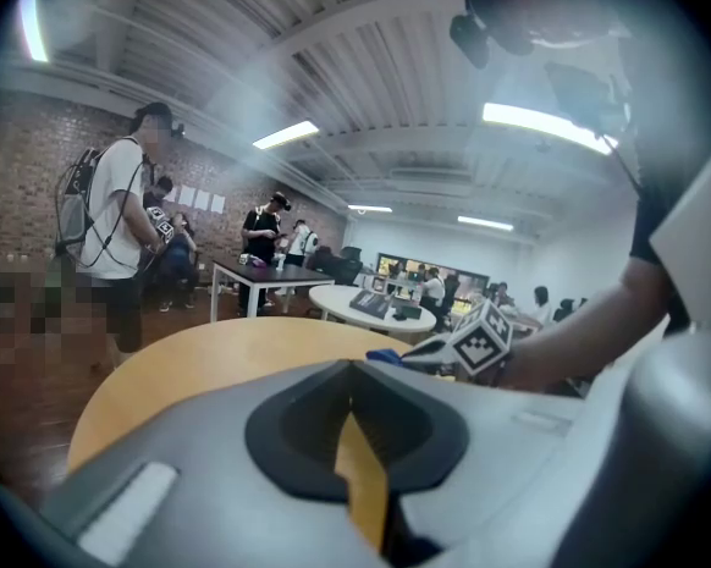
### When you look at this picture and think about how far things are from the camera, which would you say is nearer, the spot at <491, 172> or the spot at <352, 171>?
the spot at <491, 172>

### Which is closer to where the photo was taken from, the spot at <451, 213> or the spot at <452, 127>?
the spot at <452, 127>

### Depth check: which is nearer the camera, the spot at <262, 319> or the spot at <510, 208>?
the spot at <262, 319>

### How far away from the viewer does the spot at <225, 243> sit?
2.76 m

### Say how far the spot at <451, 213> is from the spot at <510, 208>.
1.49 m

